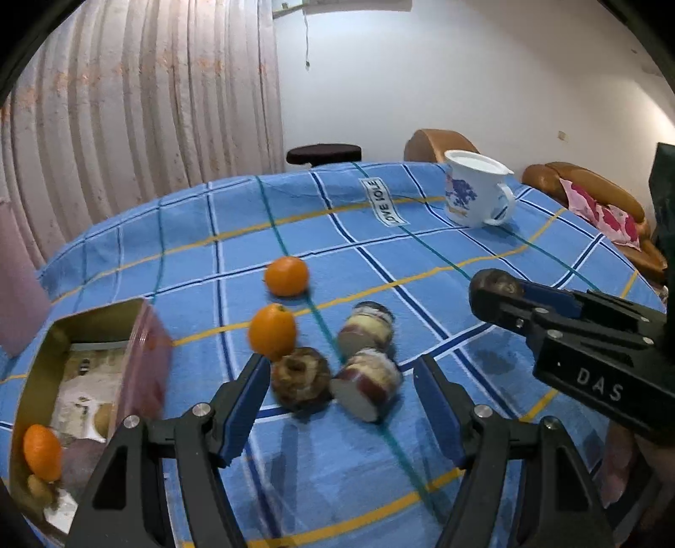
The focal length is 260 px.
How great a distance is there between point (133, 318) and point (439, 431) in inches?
8.83

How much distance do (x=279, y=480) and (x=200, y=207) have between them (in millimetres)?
330

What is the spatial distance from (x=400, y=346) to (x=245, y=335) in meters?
0.117

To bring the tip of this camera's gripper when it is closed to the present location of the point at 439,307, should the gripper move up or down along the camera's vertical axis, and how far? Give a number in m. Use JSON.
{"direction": "up", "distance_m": 0.021}

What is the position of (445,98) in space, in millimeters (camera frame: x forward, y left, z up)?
(1769, -978, 1784)

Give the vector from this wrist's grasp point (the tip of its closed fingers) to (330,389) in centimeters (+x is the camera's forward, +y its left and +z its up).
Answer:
(1.5, 0.5, -2.4)

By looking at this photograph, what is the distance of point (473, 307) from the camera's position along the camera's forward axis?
14.2cm

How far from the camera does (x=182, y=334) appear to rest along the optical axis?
189mm

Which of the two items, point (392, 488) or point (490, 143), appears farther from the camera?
point (490, 143)

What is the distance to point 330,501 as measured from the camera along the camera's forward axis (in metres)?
0.099

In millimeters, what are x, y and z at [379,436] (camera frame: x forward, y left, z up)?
(130, -22, -83)

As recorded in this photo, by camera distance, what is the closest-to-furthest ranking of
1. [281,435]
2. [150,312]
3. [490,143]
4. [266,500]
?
1. [266,500]
2. [281,435]
3. [150,312]
4. [490,143]

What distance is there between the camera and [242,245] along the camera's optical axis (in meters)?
0.293

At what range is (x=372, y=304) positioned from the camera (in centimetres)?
17.2

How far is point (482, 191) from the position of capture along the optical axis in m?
0.292

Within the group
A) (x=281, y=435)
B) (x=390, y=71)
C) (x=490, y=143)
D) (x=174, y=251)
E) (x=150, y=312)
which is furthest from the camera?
(x=490, y=143)

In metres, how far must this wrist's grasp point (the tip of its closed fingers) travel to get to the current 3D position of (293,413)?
0.049

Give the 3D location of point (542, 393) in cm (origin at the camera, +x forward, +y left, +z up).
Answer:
(13.2, -14.4, -7.3)

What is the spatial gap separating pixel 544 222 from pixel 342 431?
38.6cm

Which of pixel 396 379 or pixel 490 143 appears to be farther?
pixel 490 143

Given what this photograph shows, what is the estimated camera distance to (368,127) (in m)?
2.107

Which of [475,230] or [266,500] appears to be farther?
[475,230]

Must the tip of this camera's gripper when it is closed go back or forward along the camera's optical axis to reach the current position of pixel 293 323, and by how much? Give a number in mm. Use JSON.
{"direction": "forward", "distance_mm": 36}

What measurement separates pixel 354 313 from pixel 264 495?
126 millimetres

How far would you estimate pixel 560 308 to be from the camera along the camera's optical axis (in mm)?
119

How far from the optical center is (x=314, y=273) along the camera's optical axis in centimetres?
25.1

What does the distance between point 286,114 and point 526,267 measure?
259.2cm
